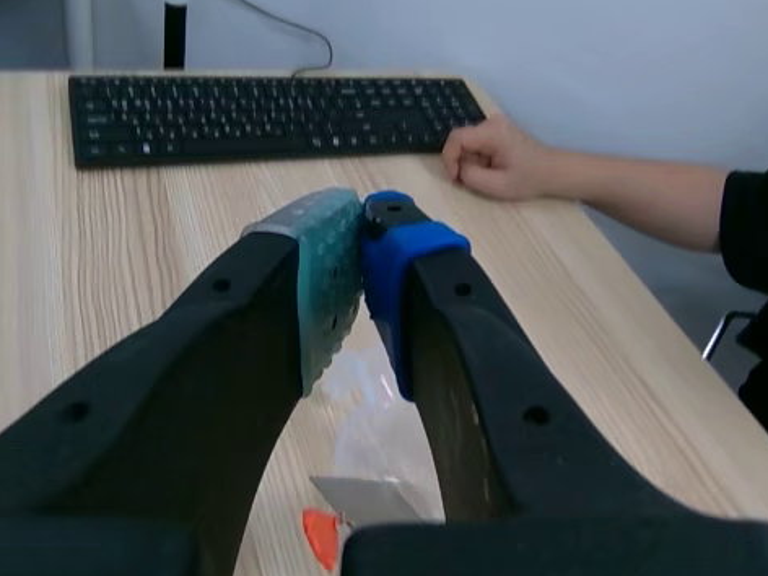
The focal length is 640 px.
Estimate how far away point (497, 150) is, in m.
0.61
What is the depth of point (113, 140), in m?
0.53
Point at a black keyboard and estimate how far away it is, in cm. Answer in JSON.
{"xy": [267, 114], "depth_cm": 60.9}
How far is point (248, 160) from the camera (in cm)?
57.5
